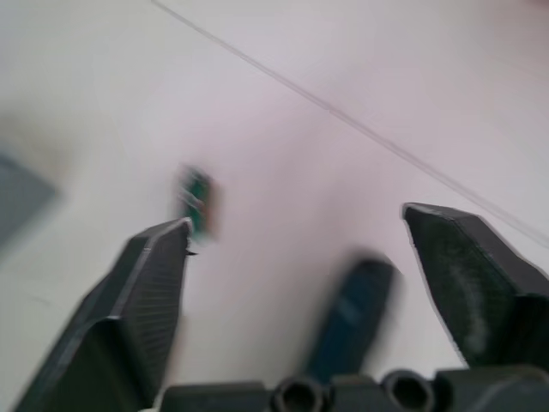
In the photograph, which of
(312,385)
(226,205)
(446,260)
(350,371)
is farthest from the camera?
(226,205)

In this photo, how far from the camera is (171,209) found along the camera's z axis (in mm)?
220

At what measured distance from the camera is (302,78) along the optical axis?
264 millimetres

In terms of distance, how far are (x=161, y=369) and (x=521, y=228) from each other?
0.243 meters

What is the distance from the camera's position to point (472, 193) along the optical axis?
0.232 metres

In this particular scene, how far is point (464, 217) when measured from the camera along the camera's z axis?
78mm

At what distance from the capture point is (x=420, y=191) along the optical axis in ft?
0.757

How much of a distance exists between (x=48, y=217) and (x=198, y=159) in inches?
4.14

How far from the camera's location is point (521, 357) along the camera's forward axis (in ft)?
0.201

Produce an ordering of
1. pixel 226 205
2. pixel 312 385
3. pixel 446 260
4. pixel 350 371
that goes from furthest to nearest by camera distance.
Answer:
pixel 226 205, pixel 350 371, pixel 446 260, pixel 312 385

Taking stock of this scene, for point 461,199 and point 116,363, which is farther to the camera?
point 461,199

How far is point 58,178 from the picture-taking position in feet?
0.749

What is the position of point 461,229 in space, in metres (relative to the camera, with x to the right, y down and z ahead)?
(0.041, 0.006, 0.074)

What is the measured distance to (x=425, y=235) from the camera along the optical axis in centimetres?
9.2

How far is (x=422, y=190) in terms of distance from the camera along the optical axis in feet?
0.758

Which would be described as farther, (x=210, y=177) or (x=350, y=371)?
(x=210, y=177)

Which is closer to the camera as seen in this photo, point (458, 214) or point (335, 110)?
point (458, 214)

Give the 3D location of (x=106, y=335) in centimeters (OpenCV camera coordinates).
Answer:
(-3.1, 2.4, 6.0)

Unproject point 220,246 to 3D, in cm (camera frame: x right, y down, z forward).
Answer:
(-3.5, 2.7, 21.2)

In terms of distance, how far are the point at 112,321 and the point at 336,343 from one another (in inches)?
5.24

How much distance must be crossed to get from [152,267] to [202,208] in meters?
0.140

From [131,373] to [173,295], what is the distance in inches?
0.84

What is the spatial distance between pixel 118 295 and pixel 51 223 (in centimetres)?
19.5
